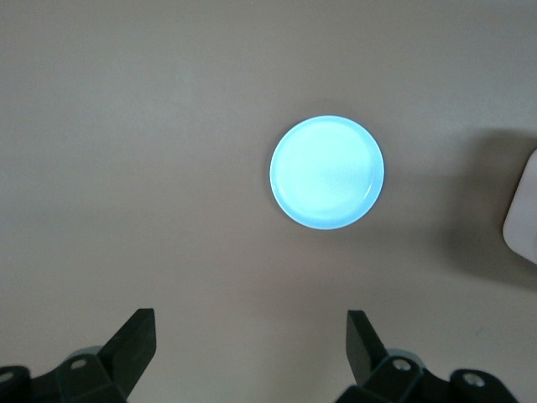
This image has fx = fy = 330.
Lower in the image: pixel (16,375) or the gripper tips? pixel (16,375)
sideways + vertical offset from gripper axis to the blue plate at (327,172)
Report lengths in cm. 10 to the right; 8 up
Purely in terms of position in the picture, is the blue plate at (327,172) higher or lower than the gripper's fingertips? higher
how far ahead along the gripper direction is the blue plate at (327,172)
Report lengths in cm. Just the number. 39
